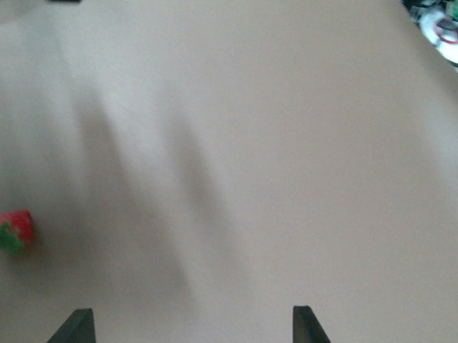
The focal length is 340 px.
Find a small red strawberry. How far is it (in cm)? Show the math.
Pixel: (10, 231)
Endpoints: (8, 212), (13, 252)
Size in pixels = √((13 - 8)² + (252 - 212)²) = 40 px
Real size ≈ 3.3 cm
Depth = focal length · real size / size in pixels = 340 · 3.3 / 40 = 28.1 cm
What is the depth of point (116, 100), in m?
0.344
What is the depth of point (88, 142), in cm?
32.2
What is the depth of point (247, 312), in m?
0.291
